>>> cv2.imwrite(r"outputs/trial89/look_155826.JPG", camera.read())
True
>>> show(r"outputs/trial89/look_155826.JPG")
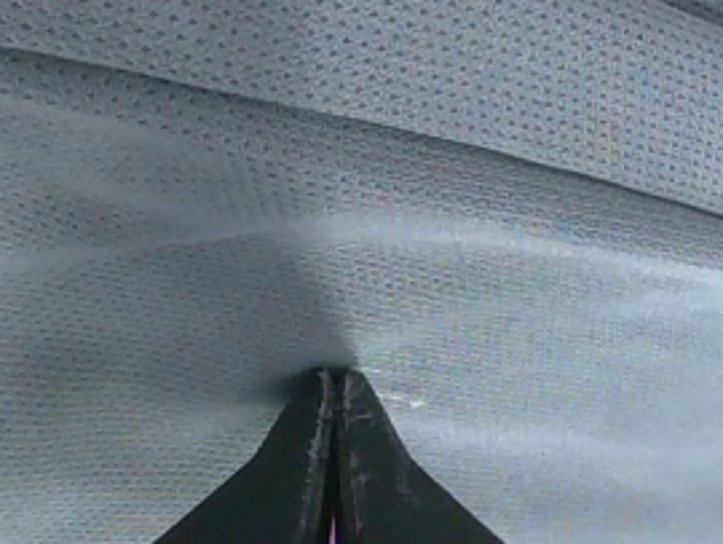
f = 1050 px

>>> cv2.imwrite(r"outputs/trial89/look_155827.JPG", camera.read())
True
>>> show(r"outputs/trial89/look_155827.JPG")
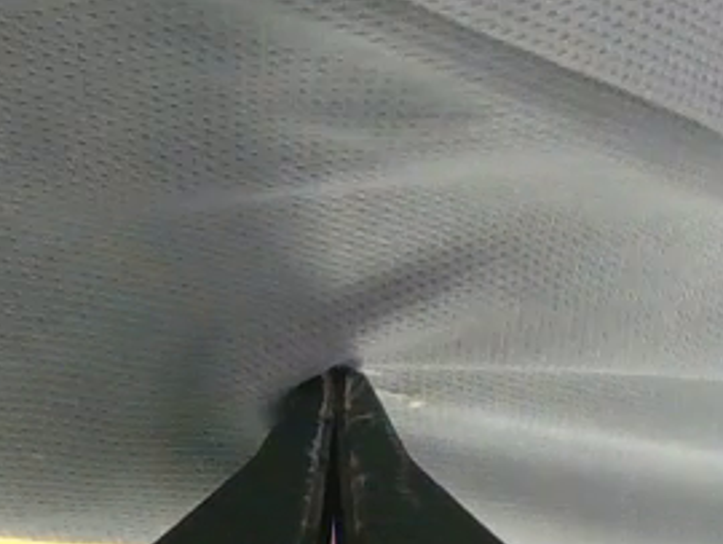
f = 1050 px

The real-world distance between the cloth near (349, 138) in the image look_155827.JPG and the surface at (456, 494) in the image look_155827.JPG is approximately 0.08 m.
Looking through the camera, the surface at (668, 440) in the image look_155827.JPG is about 0.19 m away.
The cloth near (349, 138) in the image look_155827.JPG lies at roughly 0.11 m from the camera.
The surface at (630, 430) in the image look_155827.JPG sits 0.18 m from the camera.
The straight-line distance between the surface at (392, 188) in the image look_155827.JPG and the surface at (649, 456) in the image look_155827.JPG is 0.09 m.
